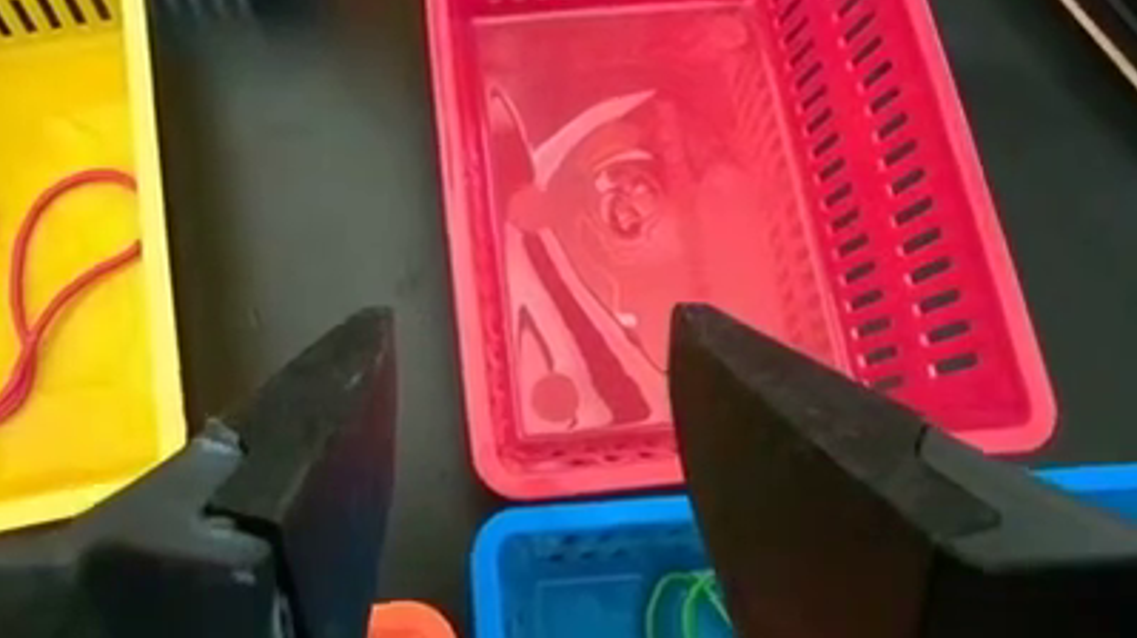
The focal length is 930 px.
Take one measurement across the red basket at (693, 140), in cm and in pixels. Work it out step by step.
Physical span: about 11.4 cm
Edges: (444, 179), (966, 128)
Span in pixels = sqrt((966 - 444)^2 + (179 - 128)^2) = 524 px
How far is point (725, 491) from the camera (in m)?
0.088
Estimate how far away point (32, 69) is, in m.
0.265
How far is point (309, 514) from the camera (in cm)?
6.6
